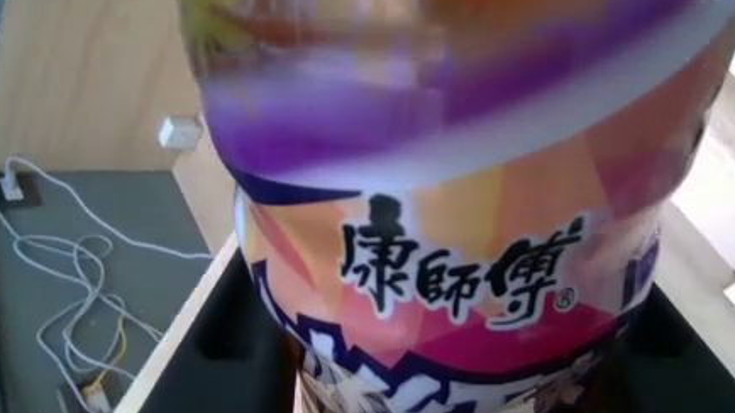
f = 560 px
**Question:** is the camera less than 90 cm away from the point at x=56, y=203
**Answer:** No.

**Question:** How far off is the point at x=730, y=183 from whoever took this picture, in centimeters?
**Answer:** It's about 64.4 cm away.

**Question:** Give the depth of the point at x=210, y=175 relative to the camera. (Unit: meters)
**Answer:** Depth: 1.476 m.

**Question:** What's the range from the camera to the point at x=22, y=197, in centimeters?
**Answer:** 134.9 cm.

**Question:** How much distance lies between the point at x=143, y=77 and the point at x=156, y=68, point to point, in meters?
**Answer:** approx 0.039 m

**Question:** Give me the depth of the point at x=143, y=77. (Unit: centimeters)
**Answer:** The camera is 131.7 cm from the point at x=143, y=77.

